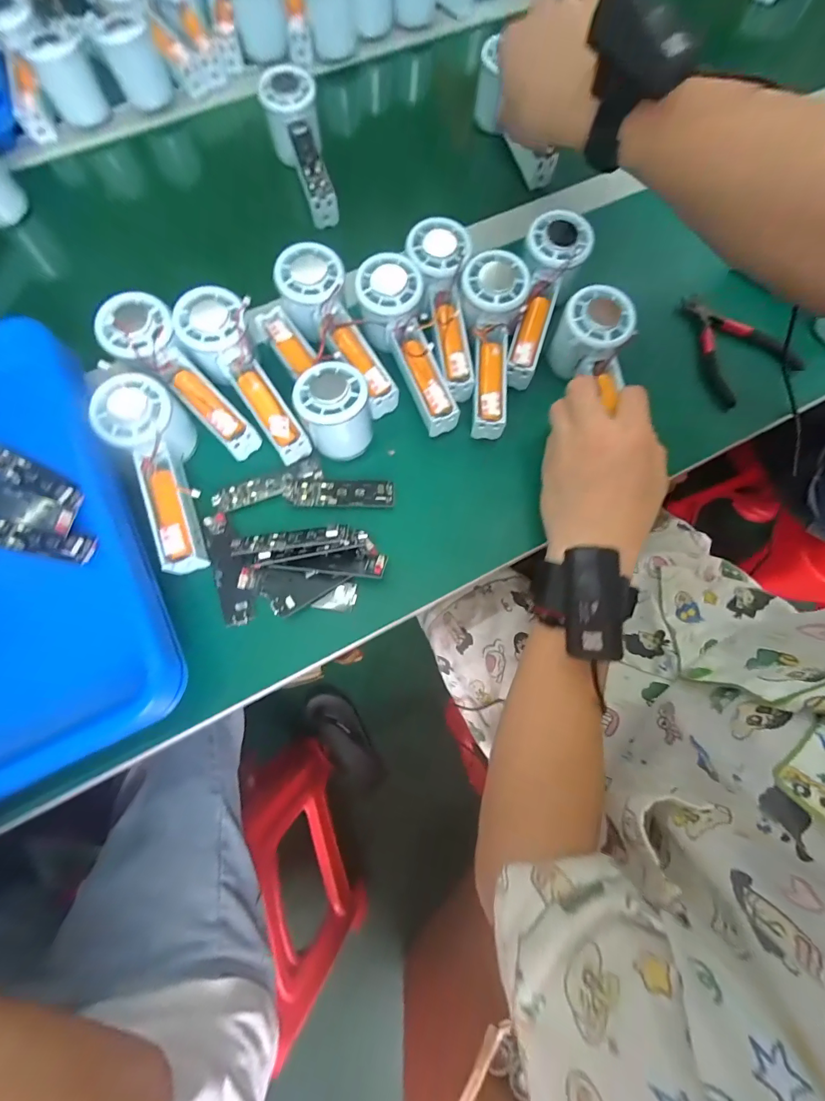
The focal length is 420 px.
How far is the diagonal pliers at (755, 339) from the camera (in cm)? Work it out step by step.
Opposite edges: (680, 304), (736, 406)
Physical size parallel to the image plane ≈ 11.4 cm
Apparent size = √((736 - 680)² + (406 - 304)²) = 116 px
Distance = focal length · physical size / apparent size = 420 · 11.4 / 116 = 41.3 cm
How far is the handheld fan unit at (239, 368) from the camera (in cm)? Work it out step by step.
Opposite edges: (206, 286), (285, 465)
Physical size parallel to the image plane ≈ 16.8 cm
Apparent size = √((285 - 206)² + (465 - 286)²) = 196 px
Distance = focal length · physical size / apparent size = 420 · 16.8 / 196 = 36.0 cm
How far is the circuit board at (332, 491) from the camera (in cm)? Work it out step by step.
Opposite edges: (283, 492), (394, 494)
Physical size parallel to the image plane ≈ 9.4 cm
Apparent size = √((394 - 283)² + (494 - 492)²) = 111 px
Distance = focal length · physical size / apparent size = 420 · 9.4 / 111 = 35.6 cm
